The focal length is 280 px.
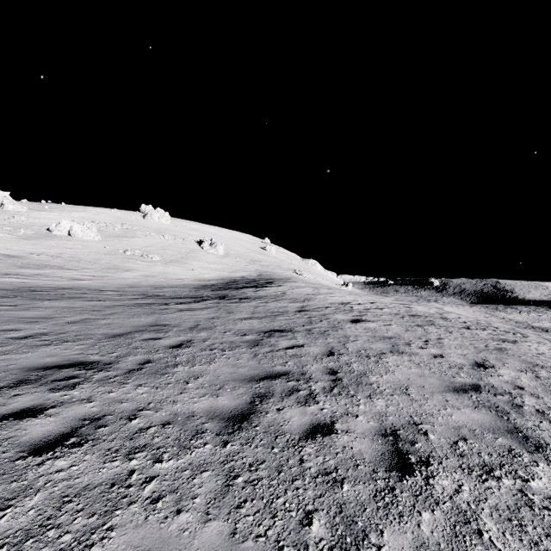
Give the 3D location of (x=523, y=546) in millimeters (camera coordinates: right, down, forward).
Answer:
(2083, 2279, 2318)

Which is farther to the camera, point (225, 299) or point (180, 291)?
point (180, 291)

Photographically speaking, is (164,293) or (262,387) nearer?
(262,387)

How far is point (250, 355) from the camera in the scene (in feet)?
22.9

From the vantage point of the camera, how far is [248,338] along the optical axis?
28.2 feet

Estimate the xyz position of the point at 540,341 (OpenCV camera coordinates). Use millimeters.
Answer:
(12710, 3162, 13227)

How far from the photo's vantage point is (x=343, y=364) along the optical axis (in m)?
6.62

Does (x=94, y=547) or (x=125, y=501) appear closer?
(x=94, y=547)

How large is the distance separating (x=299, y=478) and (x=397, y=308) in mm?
17407

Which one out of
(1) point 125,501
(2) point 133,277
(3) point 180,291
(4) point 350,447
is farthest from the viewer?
(2) point 133,277

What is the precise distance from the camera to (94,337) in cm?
773

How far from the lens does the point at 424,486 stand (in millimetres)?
2902

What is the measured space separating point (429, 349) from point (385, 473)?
6.78m

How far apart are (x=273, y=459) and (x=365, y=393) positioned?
2533 millimetres

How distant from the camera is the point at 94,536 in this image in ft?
7.16

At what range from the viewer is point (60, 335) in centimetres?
781

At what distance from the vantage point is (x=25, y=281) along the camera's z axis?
20719 millimetres

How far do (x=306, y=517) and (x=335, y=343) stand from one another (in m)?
6.18

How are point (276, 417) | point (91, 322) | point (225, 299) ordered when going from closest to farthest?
point (276, 417)
point (91, 322)
point (225, 299)

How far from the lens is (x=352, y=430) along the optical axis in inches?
153

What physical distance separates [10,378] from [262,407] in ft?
14.8

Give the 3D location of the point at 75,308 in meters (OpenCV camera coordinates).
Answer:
(-8.64, 1.43, 11.90)

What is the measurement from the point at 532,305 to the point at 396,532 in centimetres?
9867
